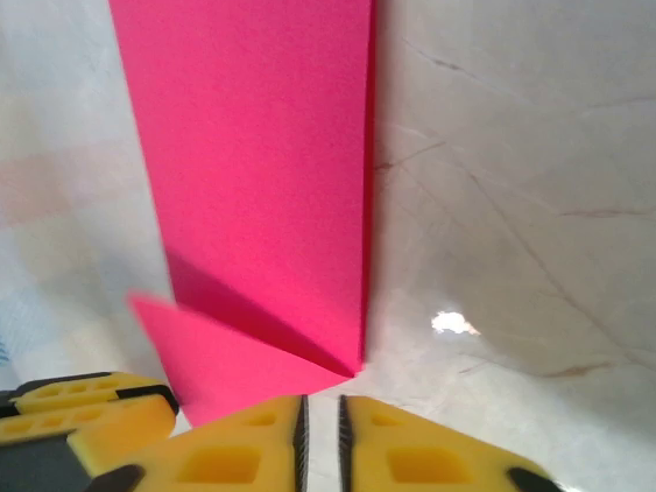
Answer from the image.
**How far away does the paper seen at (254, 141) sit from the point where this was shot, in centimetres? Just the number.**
11.9

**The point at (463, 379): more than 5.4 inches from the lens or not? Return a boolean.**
False

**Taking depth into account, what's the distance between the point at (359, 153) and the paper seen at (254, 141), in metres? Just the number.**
0.033

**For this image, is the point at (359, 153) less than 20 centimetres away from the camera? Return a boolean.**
True

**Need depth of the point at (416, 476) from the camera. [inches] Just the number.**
2.8

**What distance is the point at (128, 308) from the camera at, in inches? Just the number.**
8.9

